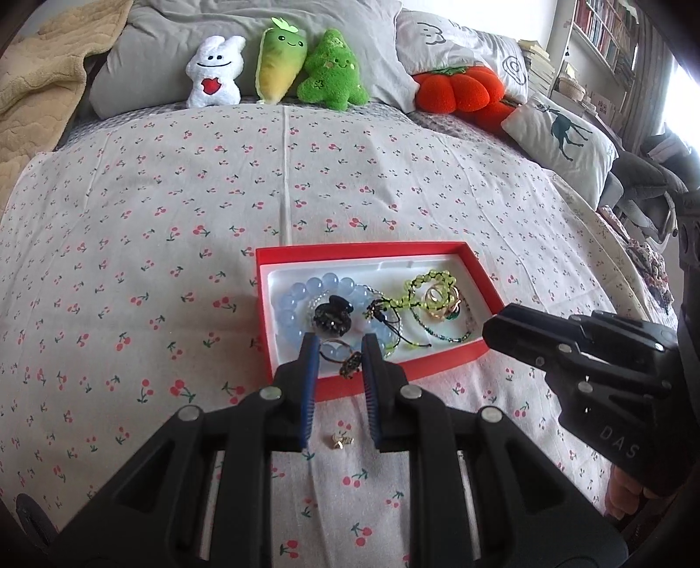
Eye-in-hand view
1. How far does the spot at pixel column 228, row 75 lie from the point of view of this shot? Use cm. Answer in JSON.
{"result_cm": 39.7}
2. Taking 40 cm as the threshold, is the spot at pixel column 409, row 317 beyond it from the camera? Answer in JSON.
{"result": false}
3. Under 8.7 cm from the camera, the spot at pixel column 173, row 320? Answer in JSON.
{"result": false}
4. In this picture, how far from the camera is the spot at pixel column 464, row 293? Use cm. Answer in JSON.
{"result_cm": 20.9}
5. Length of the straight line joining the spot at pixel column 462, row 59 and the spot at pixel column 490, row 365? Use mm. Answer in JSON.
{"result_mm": 940}
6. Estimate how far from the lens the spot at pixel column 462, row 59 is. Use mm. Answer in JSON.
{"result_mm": 606}
